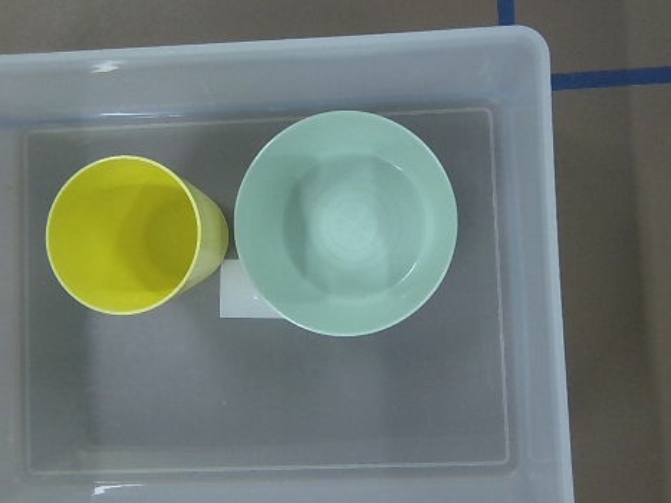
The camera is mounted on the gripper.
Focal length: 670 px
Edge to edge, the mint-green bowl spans 0.120 metres.
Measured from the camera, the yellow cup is 0.381 metres away.
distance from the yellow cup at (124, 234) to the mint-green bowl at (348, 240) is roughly 0.128 metres
